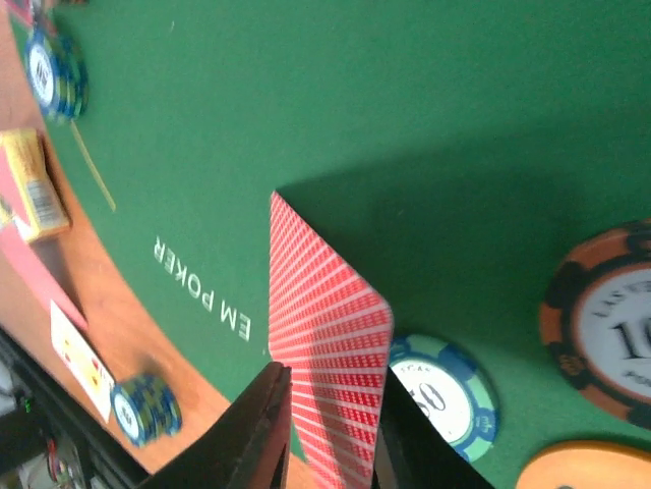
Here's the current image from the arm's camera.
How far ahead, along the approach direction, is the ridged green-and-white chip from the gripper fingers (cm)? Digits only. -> 1.0
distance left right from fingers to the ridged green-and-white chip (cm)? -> right 3.1
